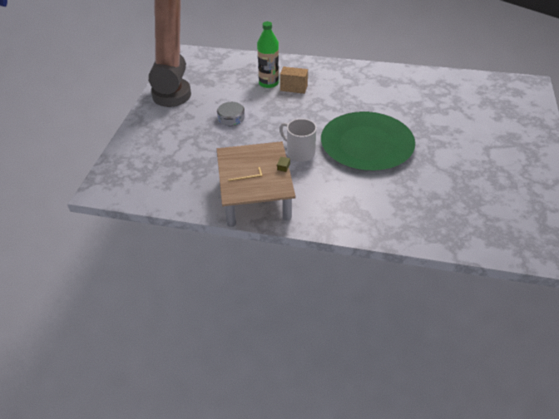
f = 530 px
- Tell me the distance from the camera to point x=333, y=357. [meters]
- 1.86 m
- Tell me the distance from the camera to point x=177, y=181. [meters]
- 1.45 m
- Tell me the distance from the camera to the bottle seen at x=268, y=57. [meters]
- 1.67 m
- Tell me the distance from the camera to the can seen at x=230, y=113. [meters]
- 1.60 m
- Tell me the distance from the camera to the box seen at x=294, y=80. [meters]
- 1.70 m
- Tell me the distance from the camera to the plate seen at x=368, y=140. [meters]
- 1.55 m
- Which is nearer in depth, point x=161, y=76 or point x=259, y=145?
- point x=259, y=145
- Estimate the true distance between point x=259, y=145 and the plate seen at x=368, y=140. [meters]
- 0.34 m
